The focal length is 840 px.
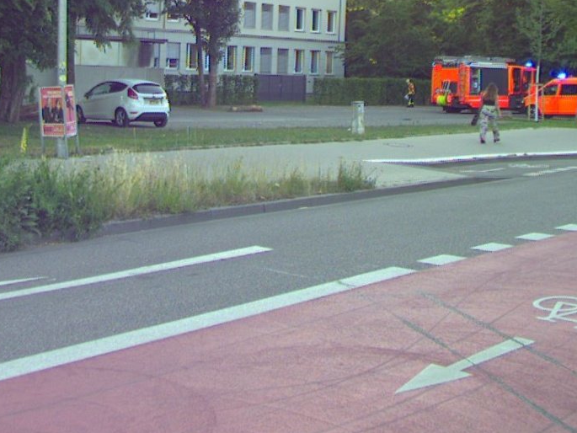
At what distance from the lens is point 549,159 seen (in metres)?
20.0

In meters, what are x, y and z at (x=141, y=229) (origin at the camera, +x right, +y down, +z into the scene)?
(-1.59, 0.15, 9.02)

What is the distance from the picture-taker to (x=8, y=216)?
26.2 ft

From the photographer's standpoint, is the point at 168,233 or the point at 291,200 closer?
the point at 168,233

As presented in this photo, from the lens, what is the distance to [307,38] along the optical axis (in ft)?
218

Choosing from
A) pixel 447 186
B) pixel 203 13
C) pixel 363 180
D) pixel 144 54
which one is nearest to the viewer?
pixel 363 180

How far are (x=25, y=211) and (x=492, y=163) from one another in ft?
41.5

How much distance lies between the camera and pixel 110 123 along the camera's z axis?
24925 mm

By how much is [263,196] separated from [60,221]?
3.31 metres

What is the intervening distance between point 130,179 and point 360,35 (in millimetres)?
70373

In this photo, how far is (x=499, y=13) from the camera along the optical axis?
6447 cm

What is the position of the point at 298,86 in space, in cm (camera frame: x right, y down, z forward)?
(62, -792, 5370)

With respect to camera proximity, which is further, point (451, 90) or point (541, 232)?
point (451, 90)

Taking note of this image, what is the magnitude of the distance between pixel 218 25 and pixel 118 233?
35.1m

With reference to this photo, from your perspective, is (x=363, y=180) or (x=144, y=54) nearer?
(x=363, y=180)

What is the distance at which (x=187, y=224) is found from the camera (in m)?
9.55

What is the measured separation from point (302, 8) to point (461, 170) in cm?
5270

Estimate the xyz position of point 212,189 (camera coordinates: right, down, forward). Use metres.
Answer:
(-0.93, -0.31, 10.28)

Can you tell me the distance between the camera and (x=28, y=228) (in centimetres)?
810

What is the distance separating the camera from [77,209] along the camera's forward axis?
874 centimetres

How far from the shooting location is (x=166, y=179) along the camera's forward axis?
10435 millimetres

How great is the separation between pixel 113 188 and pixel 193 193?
1132 millimetres

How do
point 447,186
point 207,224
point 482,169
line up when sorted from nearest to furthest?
point 207,224, point 447,186, point 482,169
